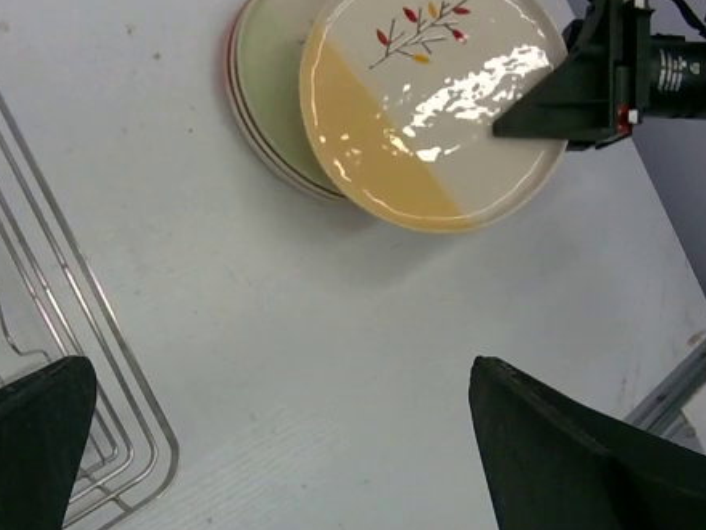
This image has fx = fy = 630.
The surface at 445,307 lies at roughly 57.2 cm from the camera.
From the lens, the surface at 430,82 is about 47.3 cm away.
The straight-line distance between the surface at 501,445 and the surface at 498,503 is 1.3 cm.
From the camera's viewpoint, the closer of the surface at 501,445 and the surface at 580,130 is the surface at 501,445.
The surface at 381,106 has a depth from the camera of 46.6 cm.
